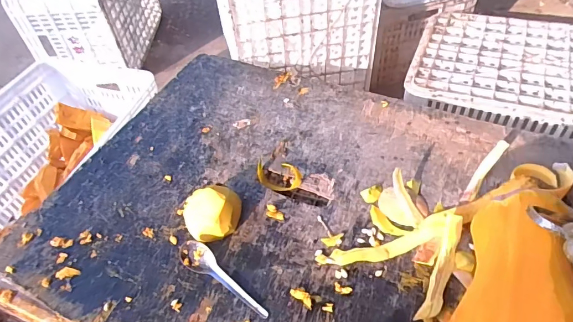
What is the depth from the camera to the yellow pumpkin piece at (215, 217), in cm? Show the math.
Edge pixels: (182, 213), (241, 213)
Actual size parallel to the image plane ~ 9.2 cm
Size in pixels = 241 - 182 = 59 px
Focal length ~ 390 px
Distance = focal length * actual size / size in pixels = 390 * 9.2 / 59 = 60.8 cm
